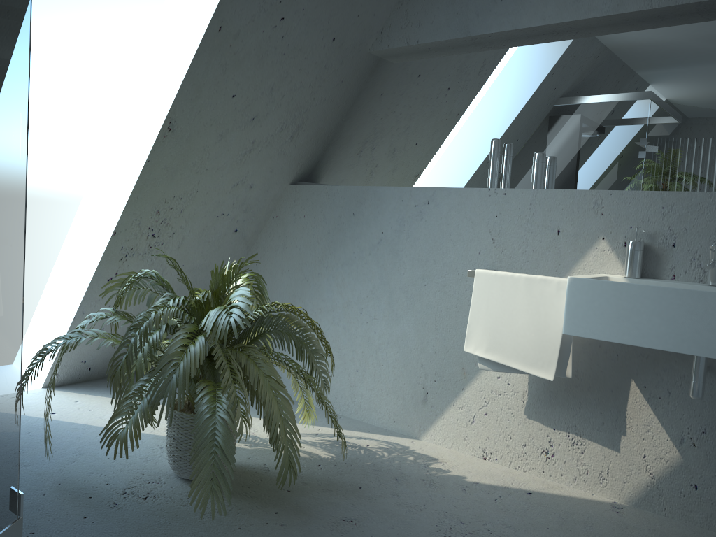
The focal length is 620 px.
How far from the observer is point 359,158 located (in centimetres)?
338

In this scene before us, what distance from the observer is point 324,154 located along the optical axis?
354cm

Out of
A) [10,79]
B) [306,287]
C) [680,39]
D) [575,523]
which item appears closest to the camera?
[10,79]

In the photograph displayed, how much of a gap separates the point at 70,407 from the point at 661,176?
2.96m

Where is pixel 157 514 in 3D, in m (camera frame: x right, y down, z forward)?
(-0.68, 0.84, 2.11)

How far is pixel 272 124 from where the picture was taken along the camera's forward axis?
3.13 m

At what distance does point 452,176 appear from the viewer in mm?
3026

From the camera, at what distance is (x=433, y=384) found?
2.97 metres

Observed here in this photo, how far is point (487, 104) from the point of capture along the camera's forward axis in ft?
9.53

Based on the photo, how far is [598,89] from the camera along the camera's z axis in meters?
2.59

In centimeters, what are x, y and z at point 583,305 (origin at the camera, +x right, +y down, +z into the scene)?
(77, 13, 213)

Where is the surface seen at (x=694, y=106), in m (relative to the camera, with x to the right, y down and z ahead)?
(1.29, -0.62, 2.37)

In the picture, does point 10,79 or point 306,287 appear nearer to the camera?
point 10,79

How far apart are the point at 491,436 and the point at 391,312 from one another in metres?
0.76

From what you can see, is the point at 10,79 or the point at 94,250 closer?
the point at 10,79

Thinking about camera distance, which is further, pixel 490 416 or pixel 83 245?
pixel 83 245

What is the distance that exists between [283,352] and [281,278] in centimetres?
43

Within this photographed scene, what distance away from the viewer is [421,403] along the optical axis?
3015mm

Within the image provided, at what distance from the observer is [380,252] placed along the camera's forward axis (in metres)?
3.16

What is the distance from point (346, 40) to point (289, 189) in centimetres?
90

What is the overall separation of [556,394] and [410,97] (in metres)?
1.62

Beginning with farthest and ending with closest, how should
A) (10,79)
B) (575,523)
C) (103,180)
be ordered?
(103,180) → (575,523) → (10,79)

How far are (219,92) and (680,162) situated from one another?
1951 mm
